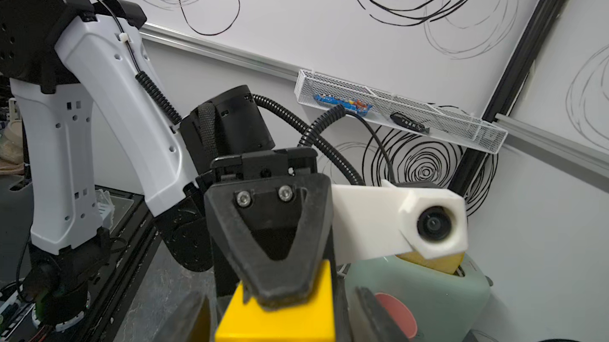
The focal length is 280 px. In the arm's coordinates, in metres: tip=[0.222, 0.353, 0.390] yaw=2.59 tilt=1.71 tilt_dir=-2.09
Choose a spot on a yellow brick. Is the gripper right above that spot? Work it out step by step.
Yellow brick: at (276, 330)
Where the gripper would land: (280, 302)
Offset right in the image ≈ -0.005 m
Offset up in the image ≈ -0.019 m
Image right, in the arm's axes = (cos(yaw), sin(yaw)) = (cos(2.59), sin(2.59)) = (-0.852, 0.524)
Image up, in the arm's axes = (-sin(yaw), cos(yaw)) = (-0.524, -0.852)
Move = offset right * image right + offset up * image up = -0.005 * (-0.852, 0.524) + (-0.019) * (-0.524, -0.852) = (0.014, 0.014) m
Target = tip + move = (0.222, 0.353) + (0.014, 0.014) = (0.236, 0.367) m
Distance to move = sqrt(0.014^2 + 0.014^2) = 0.01980 m
Lined up (within 0.02 m)? 0.01980 < 0.02, so yes
